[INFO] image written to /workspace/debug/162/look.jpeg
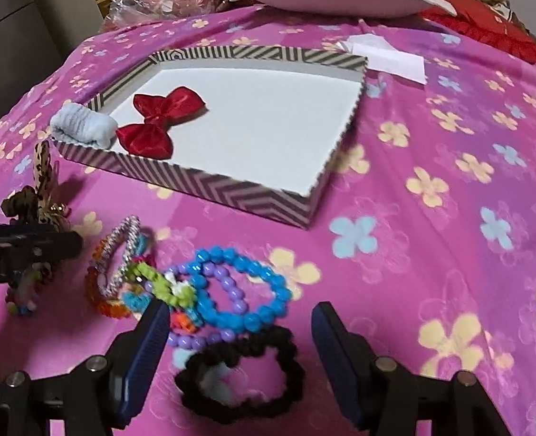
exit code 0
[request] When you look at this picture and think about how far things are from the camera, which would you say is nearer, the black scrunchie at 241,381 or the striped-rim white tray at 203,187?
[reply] That would be the black scrunchie.
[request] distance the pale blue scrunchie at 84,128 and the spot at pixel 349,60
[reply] Close to 0.318 meters.
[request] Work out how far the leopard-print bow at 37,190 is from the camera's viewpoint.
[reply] 0.221 meters from the camera.
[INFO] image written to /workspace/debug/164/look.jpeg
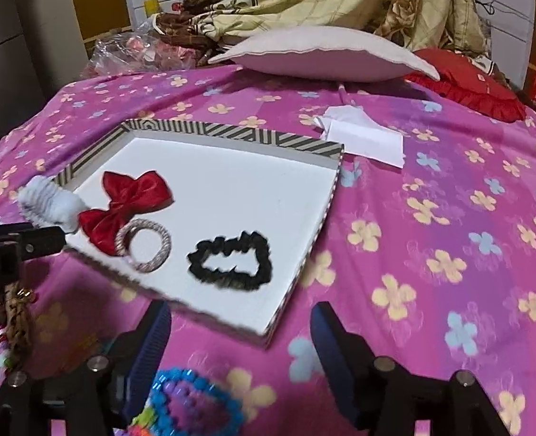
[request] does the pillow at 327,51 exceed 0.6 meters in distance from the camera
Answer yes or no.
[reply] no
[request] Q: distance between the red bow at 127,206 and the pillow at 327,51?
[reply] They're about 0.417 meters apart.
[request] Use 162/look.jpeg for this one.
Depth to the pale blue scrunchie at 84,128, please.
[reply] About 0.279 meters.
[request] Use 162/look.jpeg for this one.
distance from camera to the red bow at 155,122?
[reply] I'd say 0.283 meters.
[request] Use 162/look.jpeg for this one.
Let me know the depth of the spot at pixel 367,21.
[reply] Somewhere near 0.477 meters.
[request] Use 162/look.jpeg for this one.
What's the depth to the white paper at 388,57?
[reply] It's about 0.326 meters away.
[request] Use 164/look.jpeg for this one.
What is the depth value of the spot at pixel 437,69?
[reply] Close to 0.556 meters.
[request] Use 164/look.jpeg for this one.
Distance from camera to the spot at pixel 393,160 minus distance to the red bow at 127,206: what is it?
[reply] Around 0.053 meters deeper.
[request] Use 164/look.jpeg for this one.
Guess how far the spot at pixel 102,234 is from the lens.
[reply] Maybe 0.256 meters.
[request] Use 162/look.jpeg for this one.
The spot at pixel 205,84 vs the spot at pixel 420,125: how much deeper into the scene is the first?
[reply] 0.089 meters farther.
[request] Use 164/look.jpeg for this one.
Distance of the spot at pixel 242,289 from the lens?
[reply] It's 0.226 meters away.
